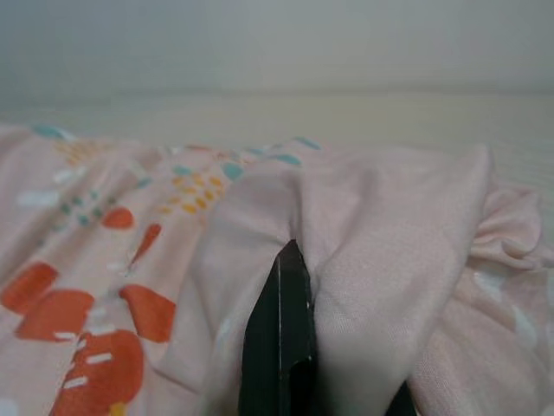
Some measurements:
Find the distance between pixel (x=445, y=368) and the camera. 8.4 cm
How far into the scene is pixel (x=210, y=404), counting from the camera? 8.9 cm
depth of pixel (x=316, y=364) 6.9 cm
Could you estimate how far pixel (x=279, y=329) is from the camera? 7.3 cm
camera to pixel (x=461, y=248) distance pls 9.7 cm
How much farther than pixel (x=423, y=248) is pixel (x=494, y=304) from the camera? 2.1 cm
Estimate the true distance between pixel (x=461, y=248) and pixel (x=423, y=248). 1.4 cm
